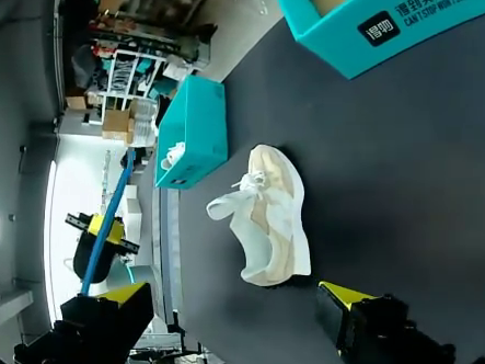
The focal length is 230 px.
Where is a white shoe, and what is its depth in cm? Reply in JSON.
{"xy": [265, 208], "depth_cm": 38.9}
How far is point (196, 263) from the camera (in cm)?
86.0
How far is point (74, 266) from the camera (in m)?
0.301
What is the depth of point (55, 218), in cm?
369.7
